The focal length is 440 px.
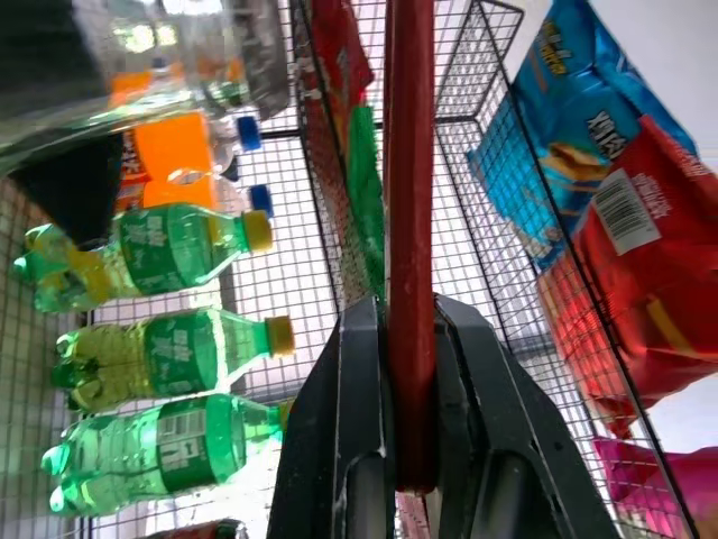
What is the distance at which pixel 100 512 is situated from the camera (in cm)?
26.9

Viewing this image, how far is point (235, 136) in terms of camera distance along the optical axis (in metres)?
0.384

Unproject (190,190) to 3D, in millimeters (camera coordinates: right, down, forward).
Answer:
(-129, -62, 349)

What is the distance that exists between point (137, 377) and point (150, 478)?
65 mm

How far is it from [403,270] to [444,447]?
0.026 meters

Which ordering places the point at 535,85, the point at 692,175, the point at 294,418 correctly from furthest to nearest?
the point at 535,85 → the point at 692,175 → the point at 294,418

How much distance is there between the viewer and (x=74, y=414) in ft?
0.959

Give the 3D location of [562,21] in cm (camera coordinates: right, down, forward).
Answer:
(14.3, -16.9, 30.1)

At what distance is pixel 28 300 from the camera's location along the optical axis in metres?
0.284

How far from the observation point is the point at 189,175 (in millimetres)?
361

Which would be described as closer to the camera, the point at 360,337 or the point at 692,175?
the point at 360,337

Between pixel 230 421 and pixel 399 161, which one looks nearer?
pixel 399 161

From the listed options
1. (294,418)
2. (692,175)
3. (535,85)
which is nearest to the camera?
(294,418)

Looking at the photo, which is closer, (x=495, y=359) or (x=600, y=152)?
(x=495, y=359)

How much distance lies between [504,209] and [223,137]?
0.865ft

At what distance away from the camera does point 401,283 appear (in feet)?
0.216

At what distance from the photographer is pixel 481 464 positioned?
60 mm

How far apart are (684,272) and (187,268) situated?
302 millimetres

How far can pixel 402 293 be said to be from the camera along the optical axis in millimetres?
66

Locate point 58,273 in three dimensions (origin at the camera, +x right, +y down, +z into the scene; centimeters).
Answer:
(-18.9, 0.3, 28.1)

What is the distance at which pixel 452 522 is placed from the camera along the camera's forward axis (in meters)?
0.063

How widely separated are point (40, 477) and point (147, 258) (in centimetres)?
14.5

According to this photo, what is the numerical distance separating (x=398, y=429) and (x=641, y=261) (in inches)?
10.43
